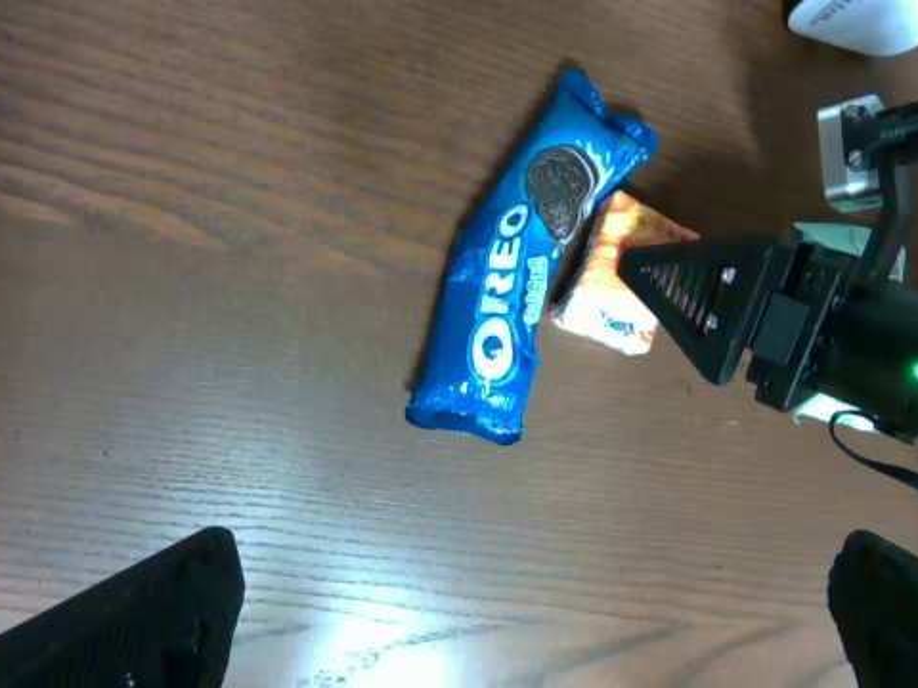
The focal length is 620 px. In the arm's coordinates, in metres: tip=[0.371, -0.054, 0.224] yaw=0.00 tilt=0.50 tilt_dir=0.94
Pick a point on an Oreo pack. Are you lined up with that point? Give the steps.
Oreo pack: pixel (500, 316)
Where the gripper would land: (389, 385)
Offset right in the picture ≈ 0.049 m
Offset up in the picture ≈ 0.036 m
Picture right, in the arm's axes = (cos(yaw), sin(yaw)) = (cos(0.00), sin(0.00)) = (1.000, 0.000)
Picture up, in the arm's axes = (-sin(yaw), cos(yaw)) = (0.000, 1.000)
Move = offset right * picture right + offset up * picture up = 0.049 * (1.000, 0.000) + 0.036 * (0.000, 1.000) = (0.049, 0.036) m
Goal = tip + move = (0.371, -0.054) + (0.049, 0.036) = (0.420, -0.018) m
Distance to move = sqrt(0.049^2 + 0.036^2) = 0.061 m
Lined up (within 0.02 m)? 0.061 >= 0.02, so no
